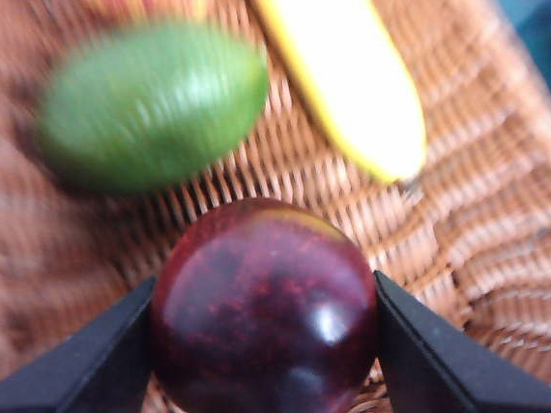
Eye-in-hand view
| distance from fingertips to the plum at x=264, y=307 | 3 cm. |
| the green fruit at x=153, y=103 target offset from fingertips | Left by 4 cm; up by 5 cm; forward by 3 cm. |
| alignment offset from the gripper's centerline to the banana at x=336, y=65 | Right by 3 cm; up by 5 cm. |
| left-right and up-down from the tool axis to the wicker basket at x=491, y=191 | Right by 9 cm; up by 1 cm. |
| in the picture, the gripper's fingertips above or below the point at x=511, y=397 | Above. |
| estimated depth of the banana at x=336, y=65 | 17 cm. |
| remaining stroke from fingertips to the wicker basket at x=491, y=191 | 5 cm. |
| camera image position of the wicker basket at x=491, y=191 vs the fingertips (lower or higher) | Higher. |
